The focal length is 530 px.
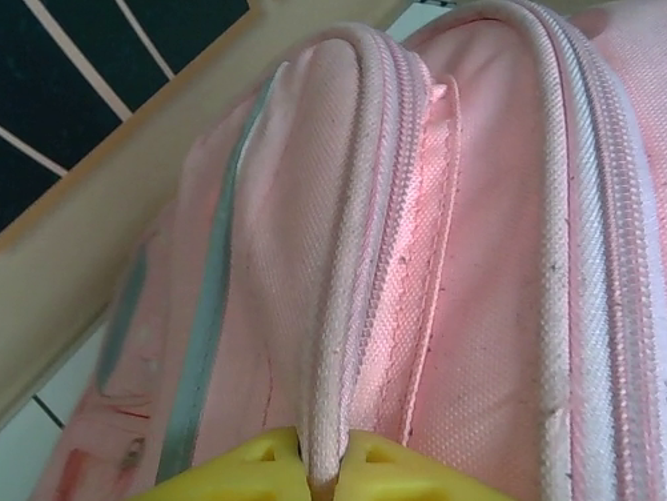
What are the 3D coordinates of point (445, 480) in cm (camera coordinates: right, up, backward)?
(1.5, -3.2, -7.3)

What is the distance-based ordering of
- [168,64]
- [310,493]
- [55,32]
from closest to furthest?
[310,493], [55,32], [168,64]

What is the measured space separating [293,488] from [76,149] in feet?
1.364

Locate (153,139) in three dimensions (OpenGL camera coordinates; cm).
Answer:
(-16.2, 10.0, -46.7)

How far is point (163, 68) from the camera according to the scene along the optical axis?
0.452 meters

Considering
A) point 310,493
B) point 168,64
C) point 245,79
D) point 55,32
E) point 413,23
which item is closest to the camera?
point 310,493

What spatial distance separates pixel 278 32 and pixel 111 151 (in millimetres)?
218

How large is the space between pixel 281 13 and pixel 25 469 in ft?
1.553

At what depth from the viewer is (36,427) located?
0.411 meters

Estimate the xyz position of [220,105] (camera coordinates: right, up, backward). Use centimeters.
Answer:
(-11.1, 14.1, -51.5)

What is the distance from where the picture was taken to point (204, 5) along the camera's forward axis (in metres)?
0.463

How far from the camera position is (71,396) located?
0.422 metres

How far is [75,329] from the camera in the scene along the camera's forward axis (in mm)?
464

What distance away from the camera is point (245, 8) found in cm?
49.9

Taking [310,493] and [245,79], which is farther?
[245,79]

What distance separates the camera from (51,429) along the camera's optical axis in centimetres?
40.6

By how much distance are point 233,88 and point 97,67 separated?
0.145 metres

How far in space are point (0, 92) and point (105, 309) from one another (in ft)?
0.681

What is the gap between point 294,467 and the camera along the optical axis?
0.246 feet

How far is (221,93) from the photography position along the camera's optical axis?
0.510 metres

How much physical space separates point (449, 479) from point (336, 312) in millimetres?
31

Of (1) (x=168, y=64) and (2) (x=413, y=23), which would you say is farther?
(2) (x=413, y=23)

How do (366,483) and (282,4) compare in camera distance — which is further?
(282,4)
